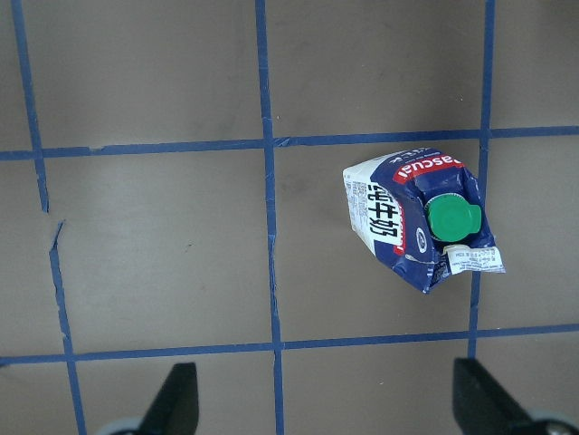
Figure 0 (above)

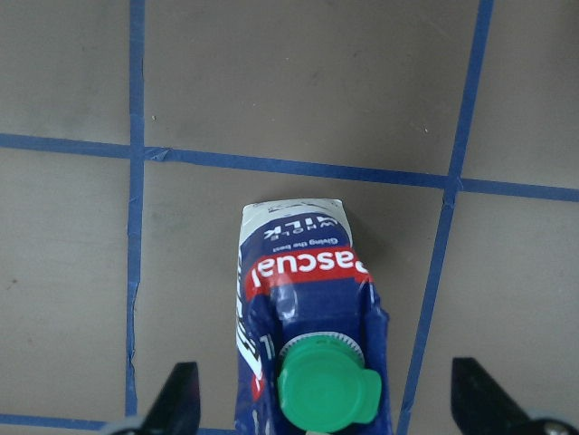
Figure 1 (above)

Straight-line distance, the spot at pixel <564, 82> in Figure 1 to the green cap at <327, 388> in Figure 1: 289 millimeters.
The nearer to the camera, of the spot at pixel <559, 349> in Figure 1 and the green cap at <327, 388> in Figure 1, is the green cap at <327, 388> in Figure 1.
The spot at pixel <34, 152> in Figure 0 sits 442 millimeters from the camera.
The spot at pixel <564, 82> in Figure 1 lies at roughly 300 millimeters from the camera.
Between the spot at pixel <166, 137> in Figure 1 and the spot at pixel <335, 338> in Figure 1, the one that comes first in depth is the spot at pixel <335, 338> in Figure 1.
